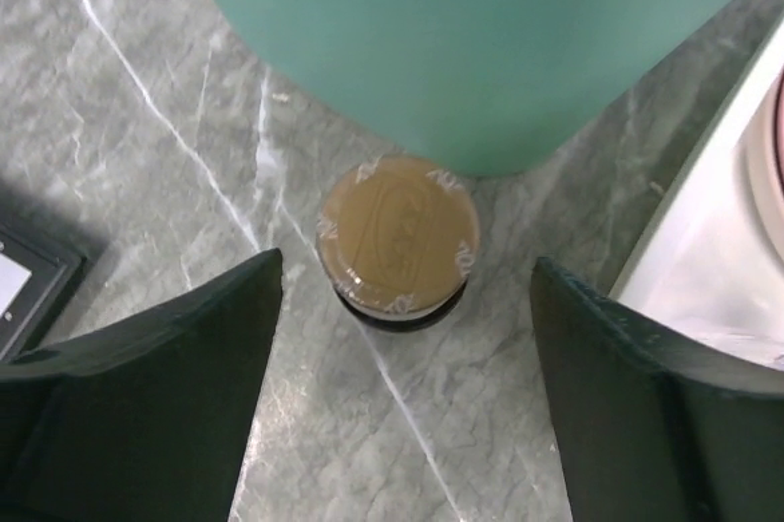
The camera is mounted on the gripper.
Prompt: Is the straight-line distance from the robot's fingertips to the small dark bottle at most 0.028 m?
Response: Nope.

Prompt: Is the green bin near [470, 14] within 0.1 m of the gripper's fingertips by straight-line distance?
Response: Yep.

